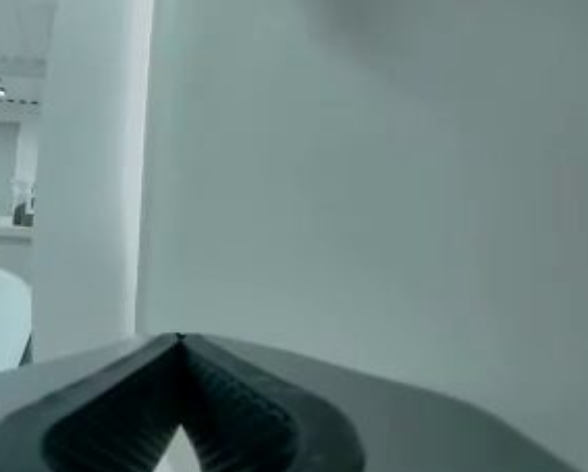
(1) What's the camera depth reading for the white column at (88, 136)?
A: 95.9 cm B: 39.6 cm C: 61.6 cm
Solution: B: 39.6 cm
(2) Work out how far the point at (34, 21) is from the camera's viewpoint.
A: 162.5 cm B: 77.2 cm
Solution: A: 162.5 cm
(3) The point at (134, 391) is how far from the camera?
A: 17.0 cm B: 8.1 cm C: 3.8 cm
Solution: B: 8.1 cm
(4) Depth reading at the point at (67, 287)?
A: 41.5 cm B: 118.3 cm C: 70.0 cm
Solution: A: 41.5 cm
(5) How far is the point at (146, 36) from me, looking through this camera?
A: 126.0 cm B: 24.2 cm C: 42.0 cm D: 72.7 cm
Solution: C: 42.0 cm
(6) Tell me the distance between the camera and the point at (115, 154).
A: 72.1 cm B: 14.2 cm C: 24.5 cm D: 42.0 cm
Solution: D: 42.0 cm
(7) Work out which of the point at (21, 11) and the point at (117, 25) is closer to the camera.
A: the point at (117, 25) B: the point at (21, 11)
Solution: A: the point at (117, 25)
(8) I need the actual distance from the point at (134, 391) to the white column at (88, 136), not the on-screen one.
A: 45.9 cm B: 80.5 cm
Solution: A: 45.9 cm
